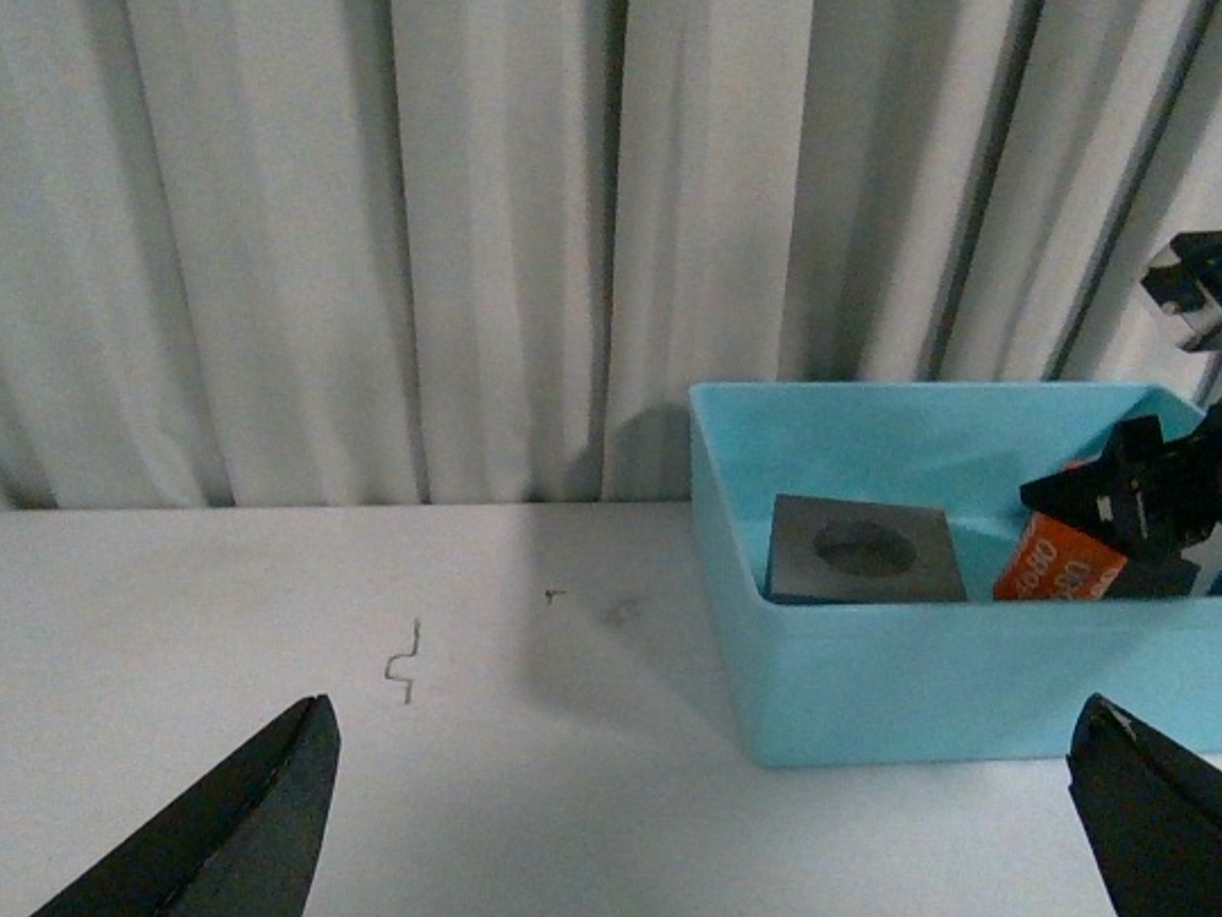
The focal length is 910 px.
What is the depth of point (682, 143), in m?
0.486
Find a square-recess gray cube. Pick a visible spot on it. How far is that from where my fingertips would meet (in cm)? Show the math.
Where the fingertips would meet: pixel (683, 706), depth ≈ 10.2 cm
Square-recess gray cube: pixel (838, 553), depth ≈ 45.8 cm
Ahead = object depth − fingertip depth = 45.8 − 10.2 = 35.6 cm
Right of the fingertips ≈ 11.0 cm
Down from the fingertips ≈ -0.2 cm
Total distance = √(ahead² + right² + down²) = √(35.6² + 11.0² + (-0.2)²) = 37.3 cm
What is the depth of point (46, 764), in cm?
43.2
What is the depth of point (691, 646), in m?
0.510
